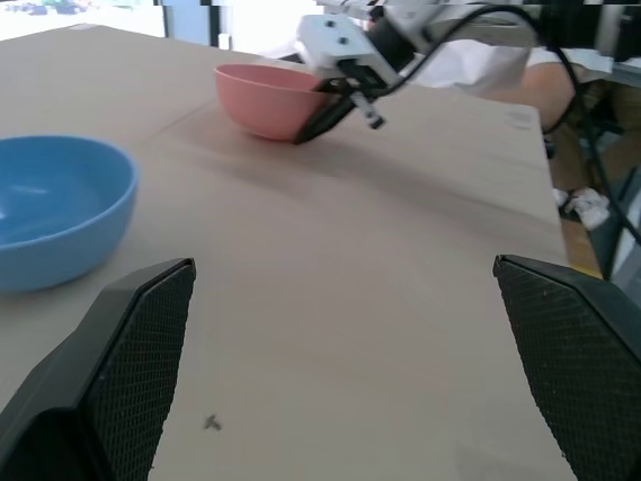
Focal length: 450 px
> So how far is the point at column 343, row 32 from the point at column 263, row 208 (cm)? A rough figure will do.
Somewhere around 16 centimetres.
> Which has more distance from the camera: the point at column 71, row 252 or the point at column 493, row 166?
The point at column 493, row 166 is the farther one.
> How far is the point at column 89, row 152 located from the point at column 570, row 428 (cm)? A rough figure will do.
approx 34 centimetres
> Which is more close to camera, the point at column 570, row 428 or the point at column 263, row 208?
The point at column 570, row 428 sits closer.
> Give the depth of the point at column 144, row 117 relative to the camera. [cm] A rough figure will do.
Close to 48 centimetres.
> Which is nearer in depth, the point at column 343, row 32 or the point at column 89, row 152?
The point at column 89, row 152 is nearer.
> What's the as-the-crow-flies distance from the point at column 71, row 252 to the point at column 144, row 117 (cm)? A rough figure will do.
Around 28 centimetres.
